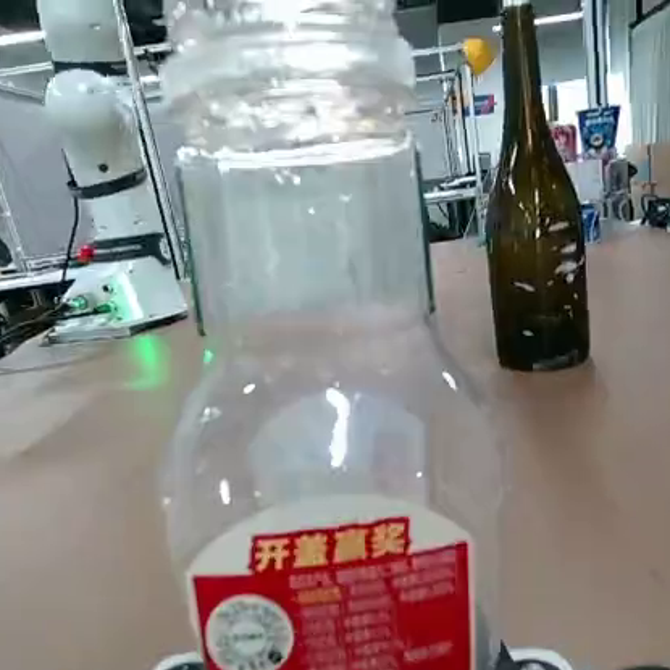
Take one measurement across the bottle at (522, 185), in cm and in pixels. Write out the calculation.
True span ~ 6.5 cm
Endpoints: (493, 188), (570, 182)
Apparent span = sqrt((570 - 493)**2 + (188 - 182)**2) = 77 px
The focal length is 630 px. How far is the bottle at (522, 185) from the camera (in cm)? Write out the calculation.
Distance from the camera = focal length * true span / apparent span = 630 * 6.5 / 77 = 53.2 cm
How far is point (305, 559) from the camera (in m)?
0.091
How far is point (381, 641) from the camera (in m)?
0.094
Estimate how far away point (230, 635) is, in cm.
9.1
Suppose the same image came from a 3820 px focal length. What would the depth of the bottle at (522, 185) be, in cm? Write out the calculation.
Distance from the camera = focal length * true span / apparent span = 3820 * 6.5 / 77 = 322.5 cm
